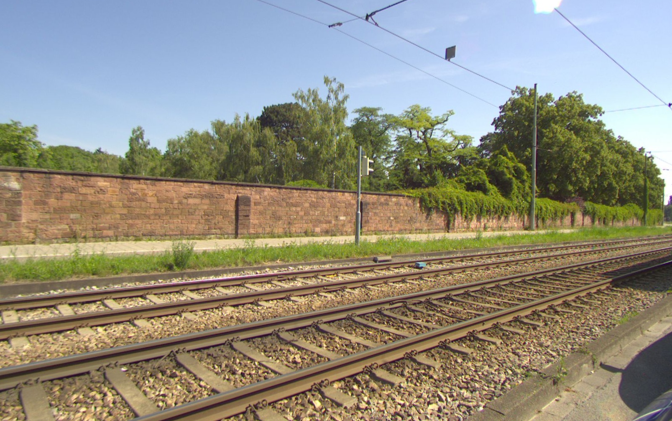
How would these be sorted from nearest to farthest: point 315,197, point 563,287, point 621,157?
point 563,287 < point 315,197 < point 621,157

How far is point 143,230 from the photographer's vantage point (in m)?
13.3

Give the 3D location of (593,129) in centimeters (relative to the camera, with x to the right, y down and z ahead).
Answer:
(3277, -996, 5544)

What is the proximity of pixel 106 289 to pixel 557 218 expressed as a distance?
1654 inches

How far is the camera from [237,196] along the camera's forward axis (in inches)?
616

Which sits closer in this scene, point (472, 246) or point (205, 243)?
point (205, 243)

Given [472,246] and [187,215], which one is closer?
[187,215]

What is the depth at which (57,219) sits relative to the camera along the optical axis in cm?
1158

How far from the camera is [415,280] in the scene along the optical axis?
946 centimetres

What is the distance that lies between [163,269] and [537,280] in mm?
8460

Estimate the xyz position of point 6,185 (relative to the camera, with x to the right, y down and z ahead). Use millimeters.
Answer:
(-8891, -639, 10679)

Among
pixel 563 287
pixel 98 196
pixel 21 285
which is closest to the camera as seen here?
pixel 21 285

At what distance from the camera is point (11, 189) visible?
35.2 ft

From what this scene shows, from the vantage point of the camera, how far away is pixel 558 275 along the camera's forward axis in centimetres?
1084

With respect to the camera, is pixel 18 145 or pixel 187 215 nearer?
pixel 187 215

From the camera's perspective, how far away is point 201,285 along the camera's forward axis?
759 cm

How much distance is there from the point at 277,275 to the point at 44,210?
7.63 meters

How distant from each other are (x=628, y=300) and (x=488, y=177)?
26068 mm

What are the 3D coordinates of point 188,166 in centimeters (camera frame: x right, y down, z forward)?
(-2255, -639, 6205)

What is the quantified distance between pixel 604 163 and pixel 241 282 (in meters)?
62.5

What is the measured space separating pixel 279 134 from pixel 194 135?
14.1 metres

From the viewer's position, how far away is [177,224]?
46.1 ft

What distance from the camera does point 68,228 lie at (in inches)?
463
